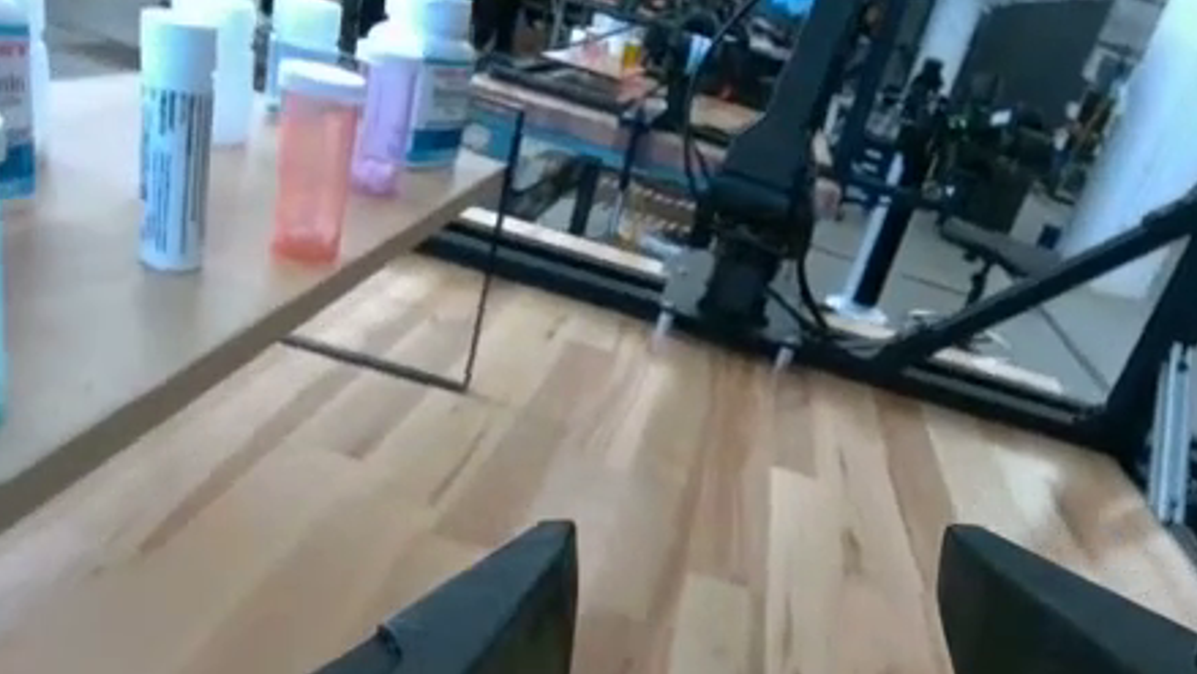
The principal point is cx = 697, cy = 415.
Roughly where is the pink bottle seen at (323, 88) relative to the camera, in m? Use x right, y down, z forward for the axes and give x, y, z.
(-0.116, -0.101, 0.273)
